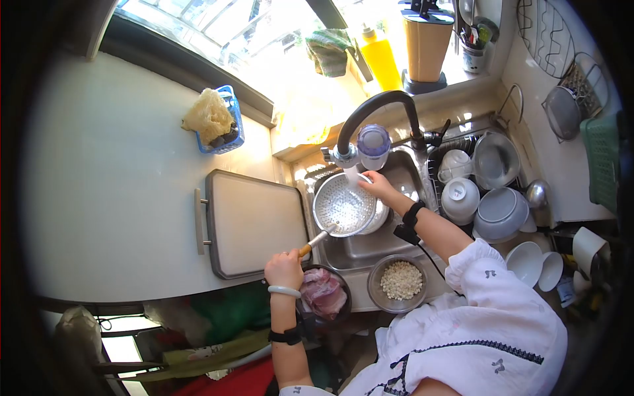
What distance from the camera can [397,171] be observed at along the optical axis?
2.466ft

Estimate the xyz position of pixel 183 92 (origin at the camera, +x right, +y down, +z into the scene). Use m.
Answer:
(-0.379, -0.276, 0.395)

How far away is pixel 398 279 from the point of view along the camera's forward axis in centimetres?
51.5

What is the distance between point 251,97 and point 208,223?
461mm

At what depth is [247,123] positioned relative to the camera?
66.3 cm

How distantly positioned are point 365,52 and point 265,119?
0.44m

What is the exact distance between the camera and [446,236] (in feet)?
1.13

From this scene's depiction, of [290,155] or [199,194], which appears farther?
[290,155]

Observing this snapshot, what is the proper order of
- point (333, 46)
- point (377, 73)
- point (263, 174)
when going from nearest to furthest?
point (333, 46) → point (377, 73) → point (263, 174)

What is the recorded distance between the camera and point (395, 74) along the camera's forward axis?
446 mm

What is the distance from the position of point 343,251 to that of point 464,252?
1.770ft

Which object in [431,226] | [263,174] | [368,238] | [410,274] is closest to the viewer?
[431,226]

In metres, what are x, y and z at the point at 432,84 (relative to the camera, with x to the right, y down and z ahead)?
(0.306, -0.312, 0.453)

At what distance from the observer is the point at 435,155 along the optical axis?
0.56 m

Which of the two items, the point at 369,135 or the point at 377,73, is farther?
the point at 377,73

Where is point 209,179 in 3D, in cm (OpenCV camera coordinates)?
(-27.3, -3.7, 42.6)

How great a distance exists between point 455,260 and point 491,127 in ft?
1.49

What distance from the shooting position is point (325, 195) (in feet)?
1.98

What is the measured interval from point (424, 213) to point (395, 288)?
0.26 meters

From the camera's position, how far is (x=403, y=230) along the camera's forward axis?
1.515 feet

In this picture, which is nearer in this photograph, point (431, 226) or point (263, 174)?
point (431, 226)

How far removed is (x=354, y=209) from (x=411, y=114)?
11.90 inches

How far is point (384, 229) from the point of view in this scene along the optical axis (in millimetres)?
850
